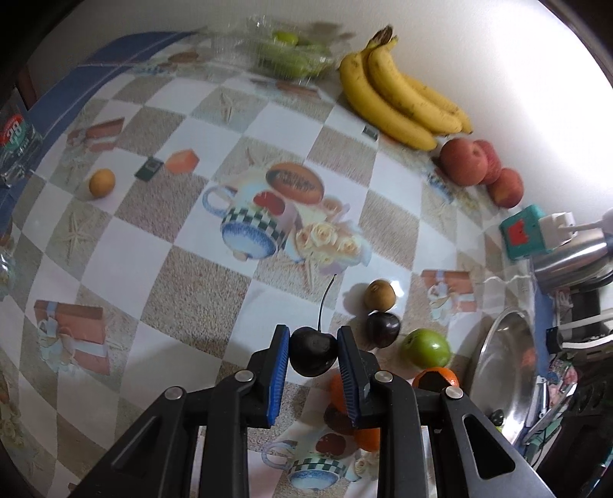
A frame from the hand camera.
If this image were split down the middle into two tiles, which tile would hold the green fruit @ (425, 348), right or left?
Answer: Right
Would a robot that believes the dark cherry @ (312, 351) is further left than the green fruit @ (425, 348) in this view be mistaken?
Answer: No
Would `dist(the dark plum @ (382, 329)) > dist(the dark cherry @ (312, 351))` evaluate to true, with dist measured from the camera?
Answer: Yes
